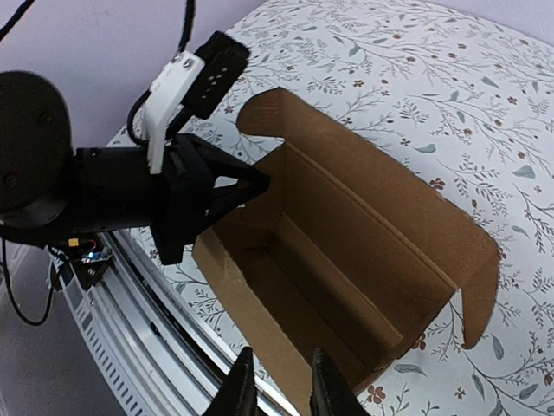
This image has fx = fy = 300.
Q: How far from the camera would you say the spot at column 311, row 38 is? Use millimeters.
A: 495 millimeters
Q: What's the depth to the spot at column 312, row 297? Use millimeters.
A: 280 millimeters
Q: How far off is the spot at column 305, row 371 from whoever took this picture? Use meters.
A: 0.159 meters
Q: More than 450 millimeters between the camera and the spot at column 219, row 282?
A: no
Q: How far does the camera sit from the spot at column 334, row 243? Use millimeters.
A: 251 millimeters
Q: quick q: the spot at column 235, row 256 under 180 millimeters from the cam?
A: no
